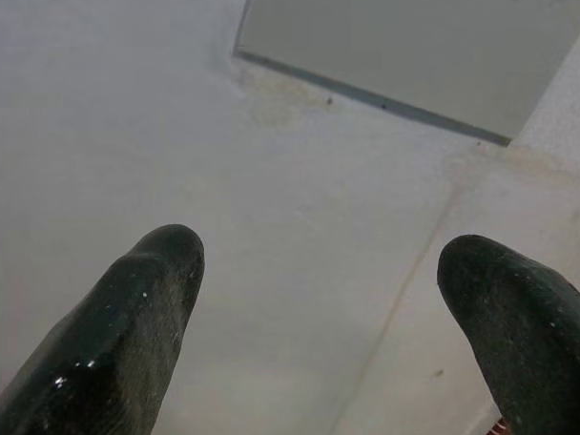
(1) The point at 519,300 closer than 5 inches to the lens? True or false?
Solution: True.
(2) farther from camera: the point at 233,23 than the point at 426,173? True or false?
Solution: False.
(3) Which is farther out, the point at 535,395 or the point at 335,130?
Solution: The point at 335,130.
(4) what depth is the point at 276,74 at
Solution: 12.9 inches.
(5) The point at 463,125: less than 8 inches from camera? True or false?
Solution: False.
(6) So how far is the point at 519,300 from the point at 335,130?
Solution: 12.0 inches.
